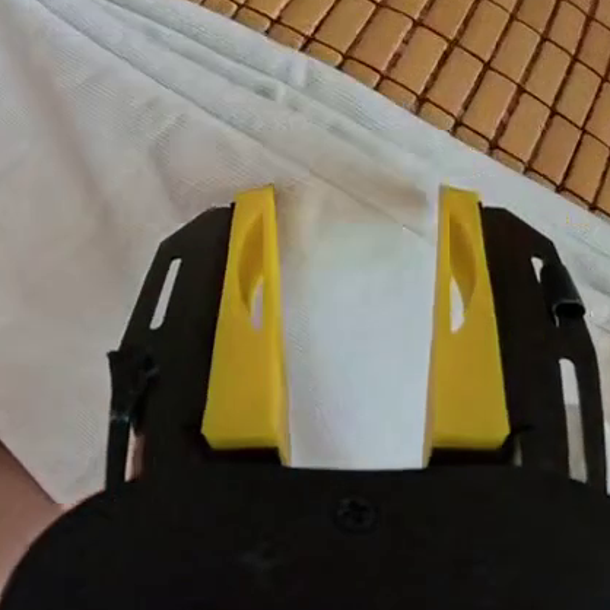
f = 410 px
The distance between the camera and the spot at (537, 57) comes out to 17.5 cm.
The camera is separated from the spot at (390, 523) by 5.2 cm.
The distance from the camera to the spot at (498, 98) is 18.3 cm.
